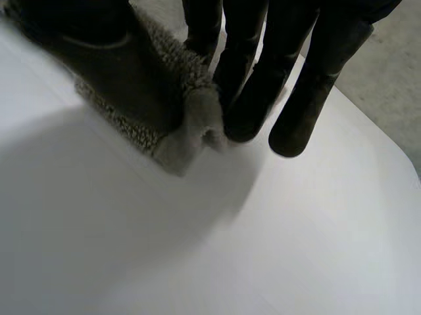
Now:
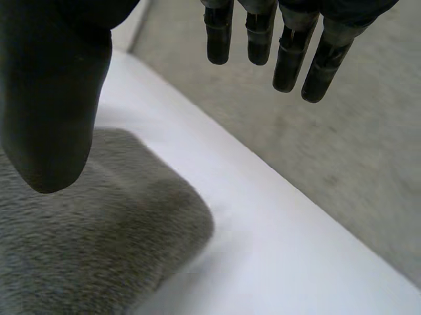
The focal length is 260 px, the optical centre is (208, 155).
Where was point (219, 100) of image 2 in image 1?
out of view
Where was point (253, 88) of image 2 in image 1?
out of view
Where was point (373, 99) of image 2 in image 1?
out of view
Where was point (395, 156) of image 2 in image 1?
out of view
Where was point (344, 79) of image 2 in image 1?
out of view
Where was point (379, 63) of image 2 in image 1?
out of view
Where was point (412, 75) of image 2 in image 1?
out of view
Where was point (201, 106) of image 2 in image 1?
out of view
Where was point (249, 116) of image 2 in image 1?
out of view
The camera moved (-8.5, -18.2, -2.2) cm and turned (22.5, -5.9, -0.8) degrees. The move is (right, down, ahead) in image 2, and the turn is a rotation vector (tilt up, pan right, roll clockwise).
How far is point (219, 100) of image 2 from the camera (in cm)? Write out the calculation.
Match in image 1: out of view, so can't triangulate
Depth ≈ 75.8 cm
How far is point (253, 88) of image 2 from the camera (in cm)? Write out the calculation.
Match in image 1: out of view, so can't triangulate
Depth ≈ 69.9 cm
